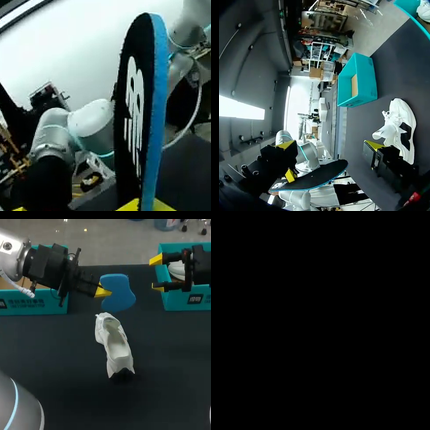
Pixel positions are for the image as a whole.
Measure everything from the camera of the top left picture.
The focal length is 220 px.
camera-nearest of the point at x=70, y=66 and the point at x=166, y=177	the point at x=166, y=177
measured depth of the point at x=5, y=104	2.28 m
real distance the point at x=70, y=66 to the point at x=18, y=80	0.80 m
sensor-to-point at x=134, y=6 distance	3.16 m
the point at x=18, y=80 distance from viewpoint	3.02 m
